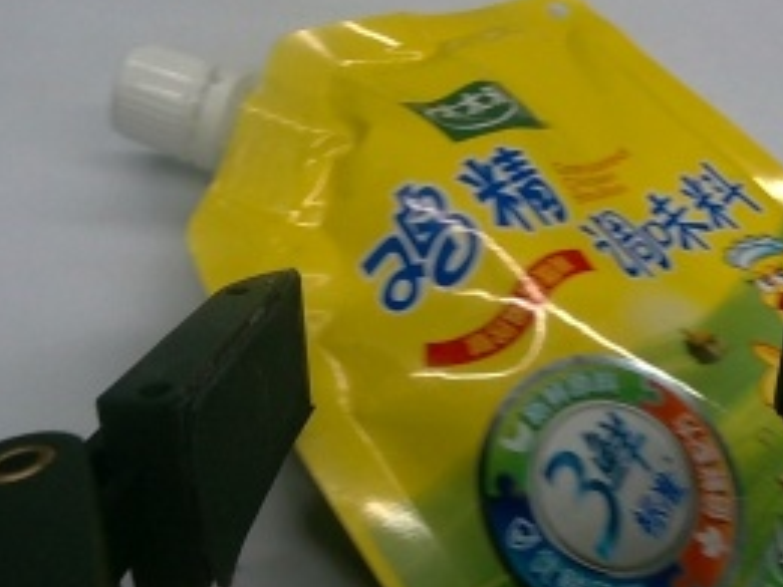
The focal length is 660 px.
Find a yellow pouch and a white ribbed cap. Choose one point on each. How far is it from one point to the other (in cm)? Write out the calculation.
Yellow pouch: at (546, 236), depth ~ 13.0 cm
White ribbed cap: at (179, 94), depth ~ 12.7 cm
Difference in the image plane ~ 7.7 cm
Depth difference = 13.0 - 12.7 = 0.3 cm
Straight-line distance = sqrt(difference in the image plane**2 + depth difference**2) = sqrt(7.7**2 + 0.3**2) = 7.7 cm
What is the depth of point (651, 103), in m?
0.182
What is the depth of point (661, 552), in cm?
10.1
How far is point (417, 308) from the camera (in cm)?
11.6
